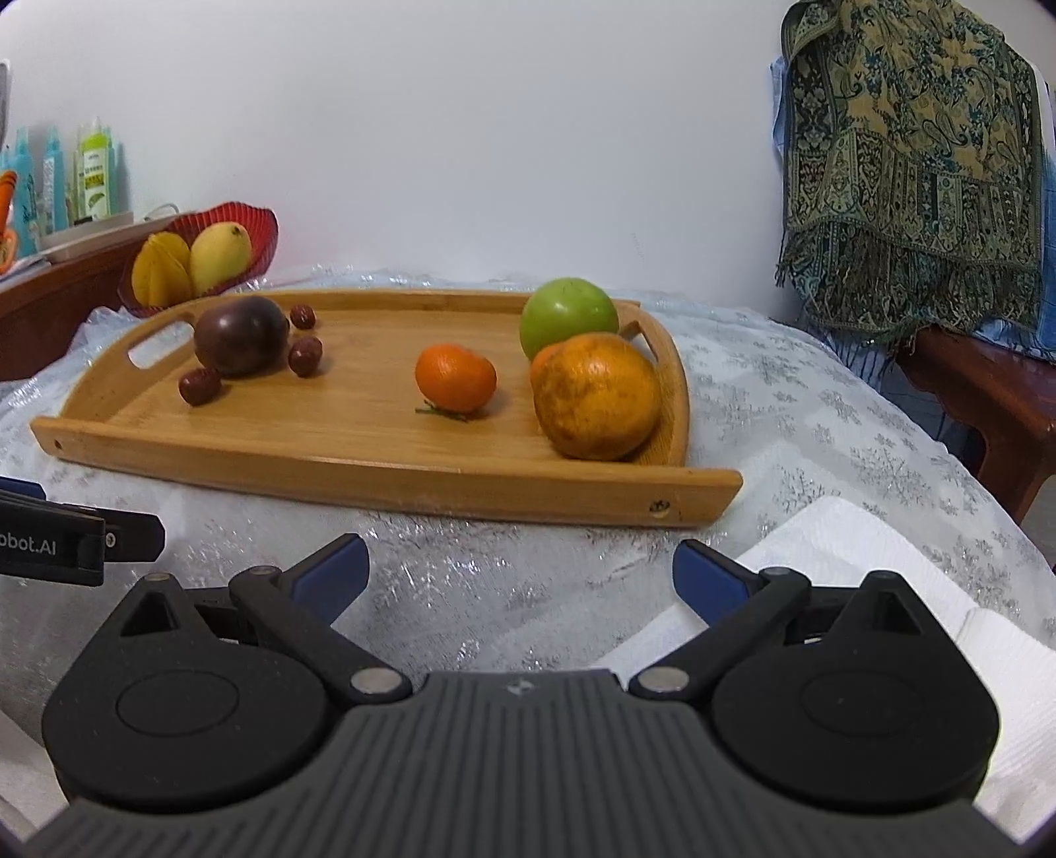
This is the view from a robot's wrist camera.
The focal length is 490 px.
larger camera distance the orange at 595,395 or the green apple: the green apple
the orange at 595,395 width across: 5.2 cm
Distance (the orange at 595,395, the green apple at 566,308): 9.5 cm
